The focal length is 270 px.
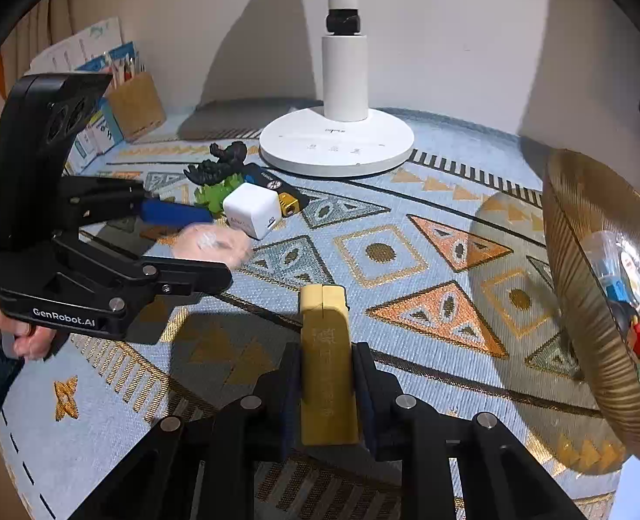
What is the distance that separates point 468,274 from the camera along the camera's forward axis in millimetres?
151

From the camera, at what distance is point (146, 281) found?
10.5 cm

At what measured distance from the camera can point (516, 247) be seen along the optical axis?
0.163 metres

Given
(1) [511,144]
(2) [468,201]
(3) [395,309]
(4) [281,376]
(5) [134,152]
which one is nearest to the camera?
(4) [281,376]

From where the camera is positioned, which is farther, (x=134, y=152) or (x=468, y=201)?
(x=134, y=152)

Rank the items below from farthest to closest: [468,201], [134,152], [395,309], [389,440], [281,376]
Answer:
[134,152] → [468,201] → [395,309] → [281,376] → [389,440]

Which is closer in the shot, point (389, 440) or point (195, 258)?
point (389, 440)

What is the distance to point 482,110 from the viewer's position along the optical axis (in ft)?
0.799

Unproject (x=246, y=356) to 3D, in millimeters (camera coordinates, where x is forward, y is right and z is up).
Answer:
(127, -38, -49)

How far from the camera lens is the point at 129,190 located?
15.3 cm

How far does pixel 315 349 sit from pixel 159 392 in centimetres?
9.2

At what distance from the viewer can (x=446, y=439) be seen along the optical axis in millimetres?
57

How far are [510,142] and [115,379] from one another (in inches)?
17.32

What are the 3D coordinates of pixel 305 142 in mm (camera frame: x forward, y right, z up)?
(233, -13, 109)

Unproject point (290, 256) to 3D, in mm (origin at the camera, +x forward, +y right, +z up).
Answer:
(167, -18, 2)

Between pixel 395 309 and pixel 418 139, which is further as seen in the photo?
pixel 418 139

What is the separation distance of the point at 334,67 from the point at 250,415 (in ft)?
0.930

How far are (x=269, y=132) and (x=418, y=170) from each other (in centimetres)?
15.5

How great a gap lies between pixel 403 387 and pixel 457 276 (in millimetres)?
78

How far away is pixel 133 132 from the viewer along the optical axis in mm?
370

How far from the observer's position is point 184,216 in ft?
0.561

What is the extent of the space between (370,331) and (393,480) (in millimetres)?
76

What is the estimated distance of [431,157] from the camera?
0.241 metres
